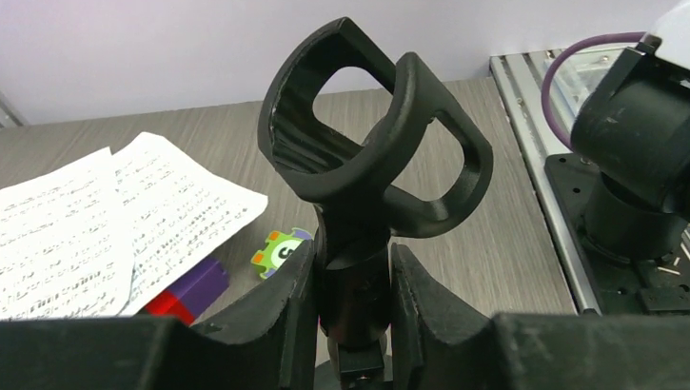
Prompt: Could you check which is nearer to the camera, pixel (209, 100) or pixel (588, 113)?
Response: pixel (588, 113)

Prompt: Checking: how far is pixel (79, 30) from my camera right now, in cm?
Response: around 54.3 cm

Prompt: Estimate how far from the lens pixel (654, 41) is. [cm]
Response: around 21.5 cm

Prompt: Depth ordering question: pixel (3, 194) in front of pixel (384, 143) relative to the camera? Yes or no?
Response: no

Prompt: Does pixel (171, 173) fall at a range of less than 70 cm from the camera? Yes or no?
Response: yes

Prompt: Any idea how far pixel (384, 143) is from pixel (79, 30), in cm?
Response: around 61.3 cm

